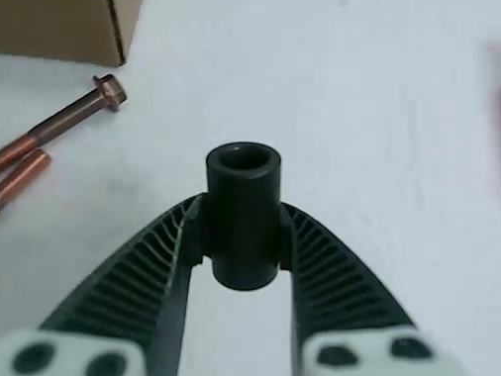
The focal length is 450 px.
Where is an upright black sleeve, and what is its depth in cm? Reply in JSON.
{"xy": [244, 177], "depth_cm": 11.6}
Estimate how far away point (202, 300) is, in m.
0.192
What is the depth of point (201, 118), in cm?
23.5
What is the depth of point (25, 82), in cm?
23.2
